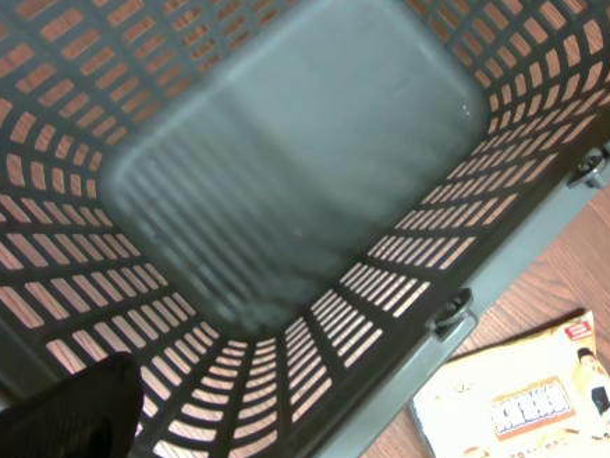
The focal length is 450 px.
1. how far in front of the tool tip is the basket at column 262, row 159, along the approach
359 millimeters.
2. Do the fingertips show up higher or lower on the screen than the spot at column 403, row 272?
Lower.
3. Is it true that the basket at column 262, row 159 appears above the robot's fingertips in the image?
Yes.
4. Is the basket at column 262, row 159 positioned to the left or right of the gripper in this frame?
Left.
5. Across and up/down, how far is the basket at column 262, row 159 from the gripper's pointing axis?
108 millimeters to the left, then 73 millimeters down.
